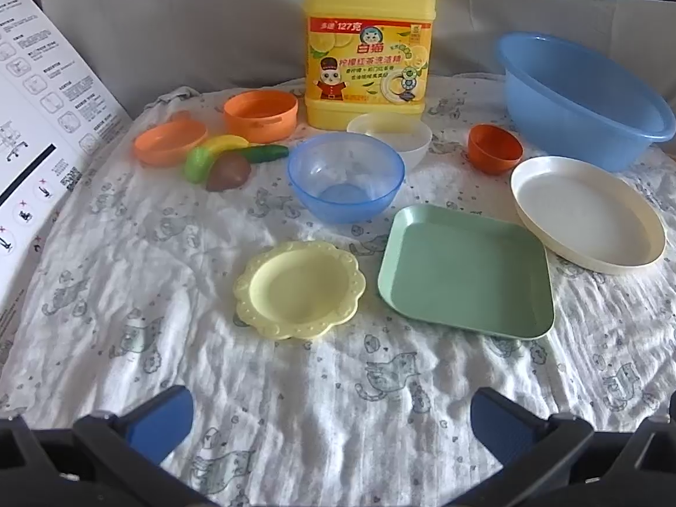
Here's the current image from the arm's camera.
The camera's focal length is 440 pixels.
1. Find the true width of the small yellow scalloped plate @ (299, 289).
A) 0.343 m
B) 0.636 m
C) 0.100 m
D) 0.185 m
C
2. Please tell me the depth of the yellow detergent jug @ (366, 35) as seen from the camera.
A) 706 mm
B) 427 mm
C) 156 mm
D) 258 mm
B
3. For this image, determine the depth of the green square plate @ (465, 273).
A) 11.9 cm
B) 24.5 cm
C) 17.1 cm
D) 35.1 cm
D
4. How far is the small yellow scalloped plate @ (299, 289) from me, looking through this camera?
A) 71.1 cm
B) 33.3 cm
B
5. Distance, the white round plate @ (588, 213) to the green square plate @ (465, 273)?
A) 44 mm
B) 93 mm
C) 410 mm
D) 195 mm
D
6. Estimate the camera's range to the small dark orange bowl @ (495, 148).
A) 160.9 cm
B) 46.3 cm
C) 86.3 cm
B
